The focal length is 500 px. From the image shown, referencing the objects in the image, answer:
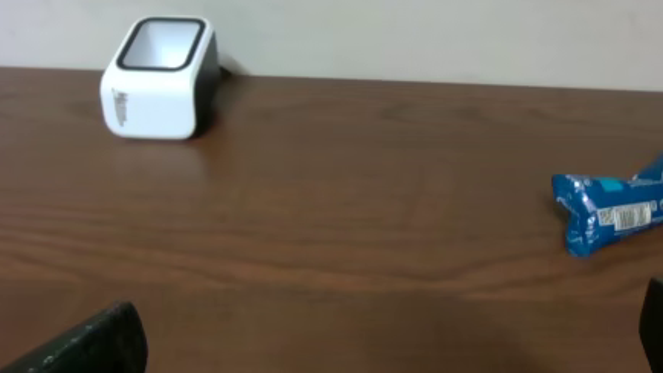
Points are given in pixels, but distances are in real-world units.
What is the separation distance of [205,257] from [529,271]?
22.4 centimetres

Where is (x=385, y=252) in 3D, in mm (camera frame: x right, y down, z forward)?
(40, 47, 355)

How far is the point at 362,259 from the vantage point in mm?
350

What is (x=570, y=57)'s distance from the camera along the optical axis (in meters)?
0.562

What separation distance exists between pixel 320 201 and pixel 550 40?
35.5 cm

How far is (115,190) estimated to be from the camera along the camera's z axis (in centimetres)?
42.7

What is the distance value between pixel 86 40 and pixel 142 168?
0.866 ft

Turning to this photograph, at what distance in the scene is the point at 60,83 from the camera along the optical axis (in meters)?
0.611

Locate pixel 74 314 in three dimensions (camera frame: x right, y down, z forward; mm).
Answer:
(-155, 77, 320)

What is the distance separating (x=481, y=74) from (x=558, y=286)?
33.7 cm

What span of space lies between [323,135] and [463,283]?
22.6 cm

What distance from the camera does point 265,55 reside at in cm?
60.4

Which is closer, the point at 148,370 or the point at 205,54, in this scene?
the point at 148,370

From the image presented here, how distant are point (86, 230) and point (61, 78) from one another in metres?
0.319

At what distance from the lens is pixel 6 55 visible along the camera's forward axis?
2.102ft

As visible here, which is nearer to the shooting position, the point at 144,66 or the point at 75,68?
the point at 144,66

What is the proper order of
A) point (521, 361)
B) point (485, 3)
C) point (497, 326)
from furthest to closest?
point (485, 3), point (497, 326), point (521, 361)

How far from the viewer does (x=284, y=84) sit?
0.598 m

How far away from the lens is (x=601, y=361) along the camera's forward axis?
0.902ft

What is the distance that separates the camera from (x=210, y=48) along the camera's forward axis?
1.665ft

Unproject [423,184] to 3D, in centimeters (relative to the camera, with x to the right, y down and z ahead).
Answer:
(8.0, -0.2, 42.2)

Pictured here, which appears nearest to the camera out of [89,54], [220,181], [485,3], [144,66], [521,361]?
[521,361]
